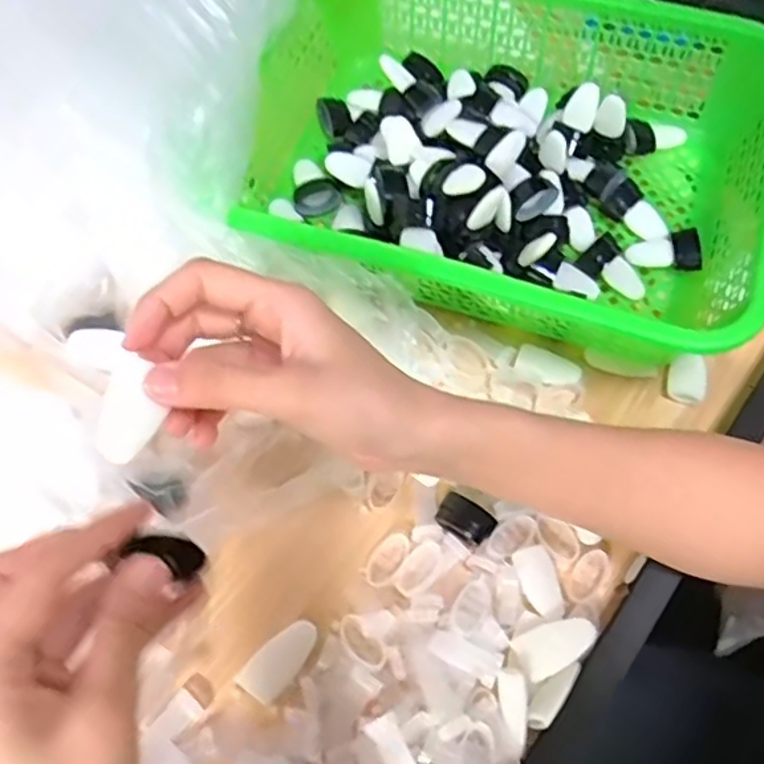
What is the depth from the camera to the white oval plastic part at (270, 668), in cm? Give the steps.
Edges: (312, 622), (249, 695)
Physical size across the line of sight ≈ 5.1 cm
Size in the image = √((312 − 249)² + (695 − 622)²) = 96 px
Focal length ≈ 740 px
Depth = focal length × physical size / size in the image = 740 × 5.1 / 96 = 39.3 cm
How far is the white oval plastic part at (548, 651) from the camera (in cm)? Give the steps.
Edges: (519, 665), (593, 624)
Physical size across the line of sight ≈ 4.6 cm
Size in the image = √((593 − 519)² + (665 − 624)²) = 85 px
Depth = focal length × physical size / size in the image = 740 × 4.6 / 85 = 40.0 cm
